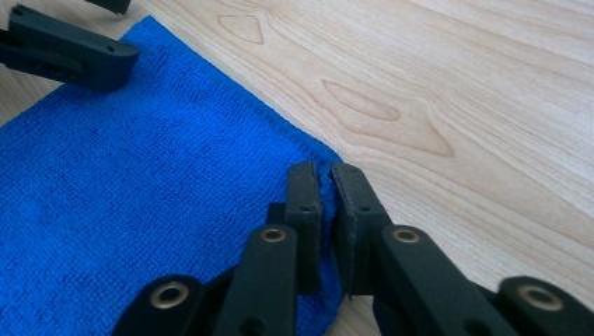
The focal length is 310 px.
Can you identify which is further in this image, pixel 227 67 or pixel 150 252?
pixel 227 67

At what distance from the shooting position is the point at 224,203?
0.311ft

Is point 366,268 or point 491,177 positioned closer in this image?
point 366,268

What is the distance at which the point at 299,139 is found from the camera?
0.10m

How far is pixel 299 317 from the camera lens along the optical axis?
3.21 inches

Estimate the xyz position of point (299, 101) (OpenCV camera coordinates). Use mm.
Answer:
(1, -29, 133)

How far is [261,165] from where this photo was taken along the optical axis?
0.10 m

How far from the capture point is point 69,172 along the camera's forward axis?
0.10 m

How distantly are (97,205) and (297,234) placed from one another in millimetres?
68

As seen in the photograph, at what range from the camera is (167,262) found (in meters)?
0.09

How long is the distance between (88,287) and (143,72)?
85 mm

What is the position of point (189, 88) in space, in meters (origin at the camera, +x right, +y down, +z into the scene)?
(-0.042, -0.031, 0.121)

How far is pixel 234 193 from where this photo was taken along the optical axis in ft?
0.32

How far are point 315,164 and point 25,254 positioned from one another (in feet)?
0.30

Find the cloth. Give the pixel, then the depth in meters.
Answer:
(153, 174), 0.100 meters

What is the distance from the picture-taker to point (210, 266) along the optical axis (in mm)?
88

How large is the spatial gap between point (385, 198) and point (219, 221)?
0.199 ft

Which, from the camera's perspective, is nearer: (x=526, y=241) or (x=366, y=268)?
(x=366, y=268)
